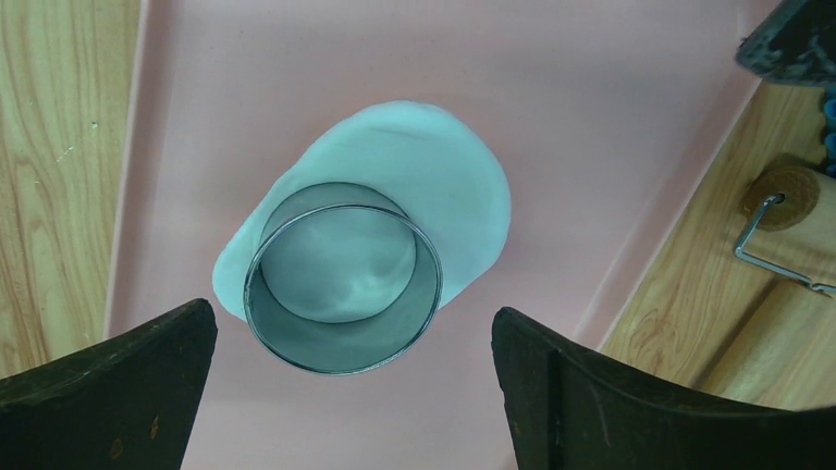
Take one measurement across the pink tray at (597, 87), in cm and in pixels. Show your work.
Real span ≈ 24.3 cm
Edge pixels: (113, 261), (650, 261)
Apparent span = 650 - 113 = 537 px
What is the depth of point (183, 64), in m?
0.16
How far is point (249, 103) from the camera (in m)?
0.17
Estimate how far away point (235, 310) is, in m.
0.20
